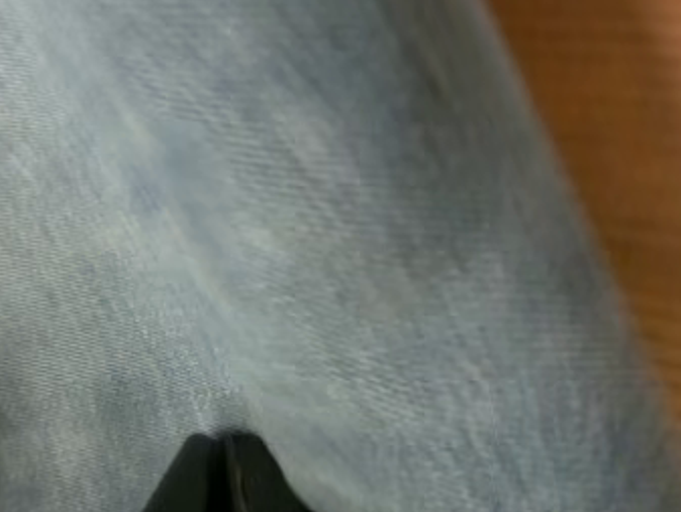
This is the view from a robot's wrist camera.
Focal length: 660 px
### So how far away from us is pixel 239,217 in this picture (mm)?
83 mm

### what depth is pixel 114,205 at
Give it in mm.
91 mm

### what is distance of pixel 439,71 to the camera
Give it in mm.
77 mm

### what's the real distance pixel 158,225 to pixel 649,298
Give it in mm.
61 mm

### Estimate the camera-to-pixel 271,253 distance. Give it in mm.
82 mm

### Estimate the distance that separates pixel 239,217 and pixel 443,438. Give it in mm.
36 mm

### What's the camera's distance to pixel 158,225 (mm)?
89 mm

